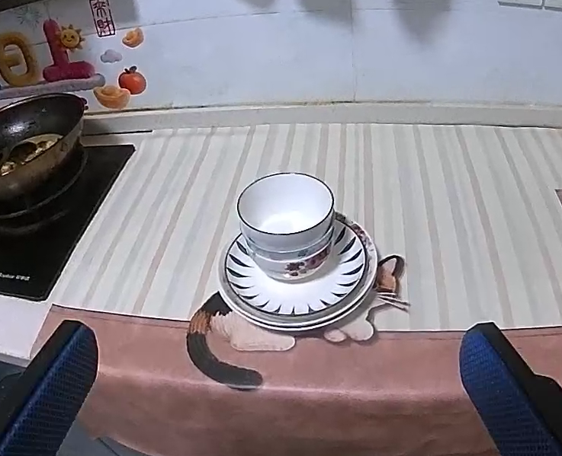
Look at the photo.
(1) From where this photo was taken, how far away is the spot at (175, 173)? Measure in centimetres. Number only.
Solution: 84.7
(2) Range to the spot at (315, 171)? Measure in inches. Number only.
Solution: 31.8
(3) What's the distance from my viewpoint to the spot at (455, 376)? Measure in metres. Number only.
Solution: 0.506
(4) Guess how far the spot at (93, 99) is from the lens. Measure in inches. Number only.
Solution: 37.6
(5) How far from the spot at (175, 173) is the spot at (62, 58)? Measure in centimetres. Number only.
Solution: 37.4
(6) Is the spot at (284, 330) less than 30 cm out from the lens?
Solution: No.
